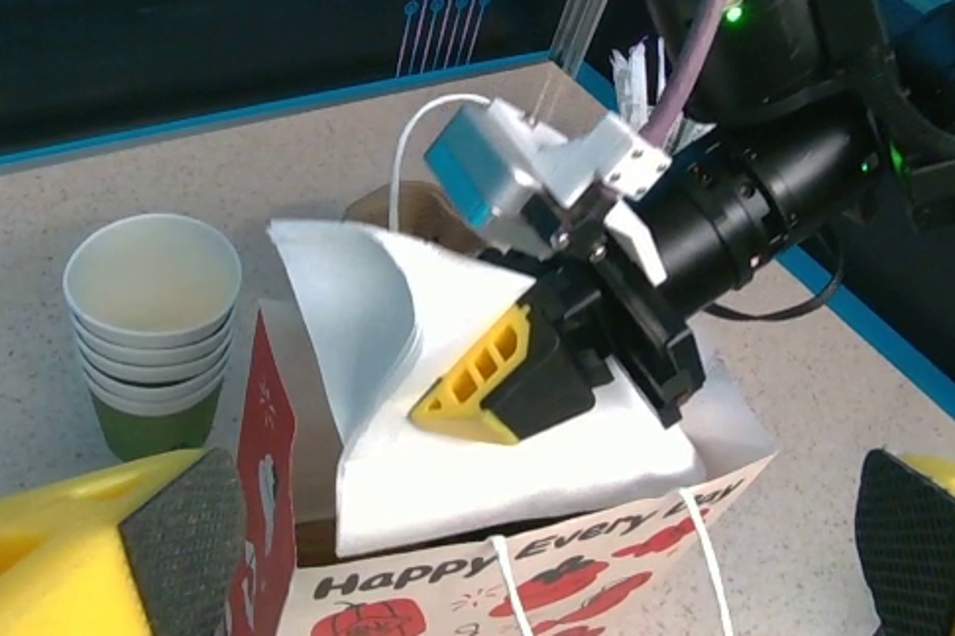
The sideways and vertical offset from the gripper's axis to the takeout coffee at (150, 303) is 22.8 cm left and 17.1 cm down.
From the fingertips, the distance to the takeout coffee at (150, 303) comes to 40.7 cm.
